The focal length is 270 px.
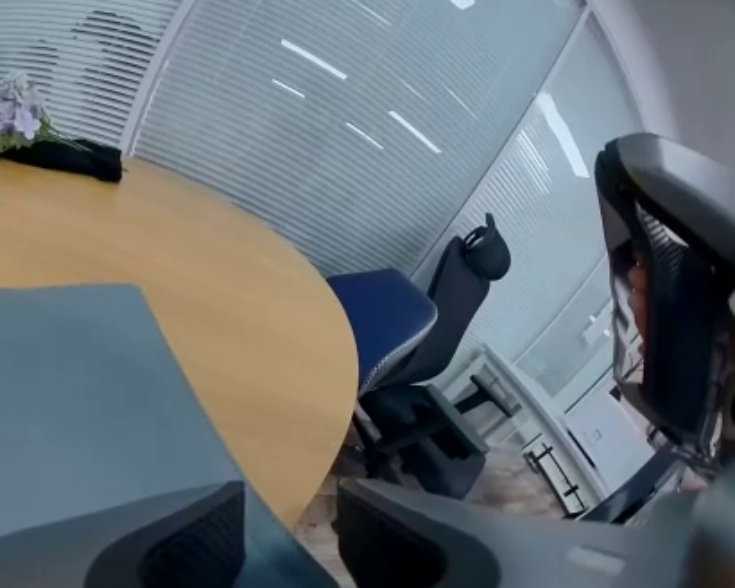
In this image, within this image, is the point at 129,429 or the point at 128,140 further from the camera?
the point at 128,140

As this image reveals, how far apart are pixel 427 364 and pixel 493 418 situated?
130.6cm

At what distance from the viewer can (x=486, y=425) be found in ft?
6.427

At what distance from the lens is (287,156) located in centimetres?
79.3

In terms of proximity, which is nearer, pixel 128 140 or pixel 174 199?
pixel 174 199

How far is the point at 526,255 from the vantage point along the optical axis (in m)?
1.331

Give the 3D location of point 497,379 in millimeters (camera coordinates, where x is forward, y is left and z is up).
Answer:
(1411, -714, -425)

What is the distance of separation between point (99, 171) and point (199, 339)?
0.424 m

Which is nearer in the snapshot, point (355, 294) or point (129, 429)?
point (129, 429)

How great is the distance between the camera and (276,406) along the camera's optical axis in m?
0.169

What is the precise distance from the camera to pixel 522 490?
82.63 inches

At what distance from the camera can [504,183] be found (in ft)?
3.647

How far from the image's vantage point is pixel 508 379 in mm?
1313

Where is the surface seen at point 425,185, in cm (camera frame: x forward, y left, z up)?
(100.5, -21.8, 39.1)

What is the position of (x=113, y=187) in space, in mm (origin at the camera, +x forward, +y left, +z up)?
(312, 389, 201)

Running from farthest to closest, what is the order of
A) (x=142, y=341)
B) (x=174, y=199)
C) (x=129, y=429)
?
(x=174, y=199) → (x=142, y=341) → (x=129, y=429)

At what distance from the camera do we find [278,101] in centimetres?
71.3

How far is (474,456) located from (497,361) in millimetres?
537

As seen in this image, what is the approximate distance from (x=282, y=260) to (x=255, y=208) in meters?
0.451

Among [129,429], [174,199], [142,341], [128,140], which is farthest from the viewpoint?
[128,140]

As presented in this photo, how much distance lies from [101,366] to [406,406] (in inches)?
39.33

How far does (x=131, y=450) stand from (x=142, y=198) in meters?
0.448

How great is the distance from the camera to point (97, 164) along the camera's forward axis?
0.992ft
